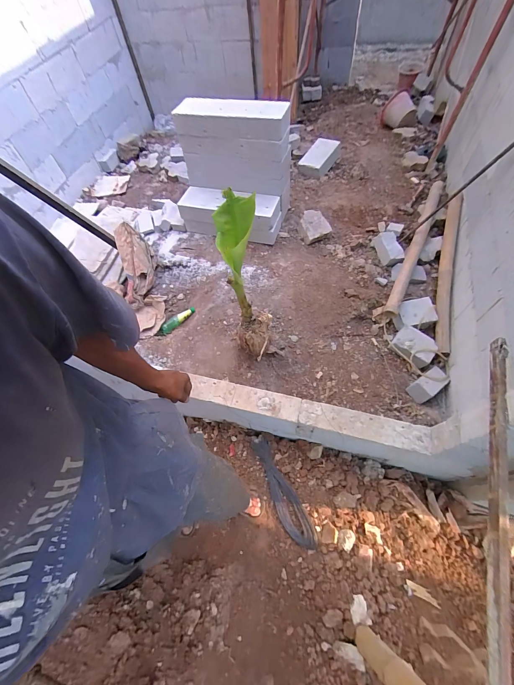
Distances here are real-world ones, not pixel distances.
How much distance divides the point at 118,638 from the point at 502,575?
2.846 ft

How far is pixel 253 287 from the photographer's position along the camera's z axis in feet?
5.333

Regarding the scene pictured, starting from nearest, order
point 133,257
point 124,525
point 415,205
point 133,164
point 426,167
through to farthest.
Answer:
point 124,525 → point 133,257 → point 415,205 → point 426,167 → point 133,164

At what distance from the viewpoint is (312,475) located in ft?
3.831

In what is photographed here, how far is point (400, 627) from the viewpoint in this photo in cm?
86.5

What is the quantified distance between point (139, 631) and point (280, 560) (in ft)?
1.495

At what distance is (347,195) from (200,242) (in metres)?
1.053

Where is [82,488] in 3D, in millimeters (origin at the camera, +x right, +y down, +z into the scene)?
(-191, 160, 322)

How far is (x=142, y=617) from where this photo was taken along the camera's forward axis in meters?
0.797

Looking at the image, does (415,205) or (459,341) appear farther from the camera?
(415,205)

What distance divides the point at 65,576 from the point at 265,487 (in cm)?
96.6

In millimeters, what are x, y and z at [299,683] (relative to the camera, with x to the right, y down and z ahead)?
(111, 881, 758)

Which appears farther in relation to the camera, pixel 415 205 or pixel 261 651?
pixel 415 205

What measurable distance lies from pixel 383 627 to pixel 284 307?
1.273 m

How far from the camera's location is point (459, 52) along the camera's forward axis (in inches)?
67.49

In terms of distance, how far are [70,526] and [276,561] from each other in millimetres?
930

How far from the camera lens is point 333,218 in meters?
1.935

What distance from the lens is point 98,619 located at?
0.752 metres

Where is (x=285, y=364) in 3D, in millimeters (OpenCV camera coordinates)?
(143, 112, 1490)

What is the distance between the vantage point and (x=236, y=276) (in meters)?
1.057

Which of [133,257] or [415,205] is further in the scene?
[415,205]

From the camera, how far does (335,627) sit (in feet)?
2.809

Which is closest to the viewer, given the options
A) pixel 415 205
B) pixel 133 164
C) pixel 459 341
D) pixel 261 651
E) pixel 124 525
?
pixel 124 525
